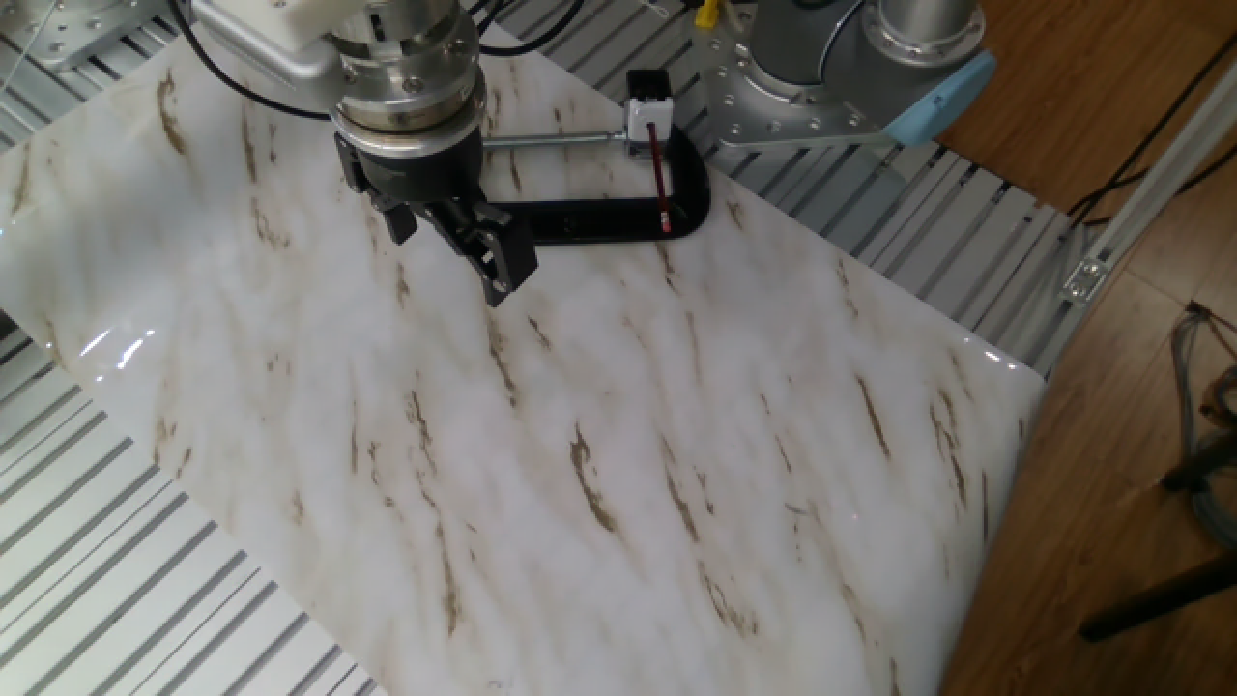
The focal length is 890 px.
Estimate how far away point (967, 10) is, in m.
0.789
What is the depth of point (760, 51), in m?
0.994
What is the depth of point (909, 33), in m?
0.817
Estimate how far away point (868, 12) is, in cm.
85.7
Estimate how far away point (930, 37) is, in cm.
81.3
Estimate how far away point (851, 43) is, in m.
0.895
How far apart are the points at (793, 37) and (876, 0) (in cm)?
11.9
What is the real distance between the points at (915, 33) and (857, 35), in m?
0.084
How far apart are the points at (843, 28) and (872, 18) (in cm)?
5.1
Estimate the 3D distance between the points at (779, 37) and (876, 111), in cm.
13.8
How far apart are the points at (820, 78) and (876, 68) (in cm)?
9.0
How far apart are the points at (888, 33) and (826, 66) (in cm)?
9.7
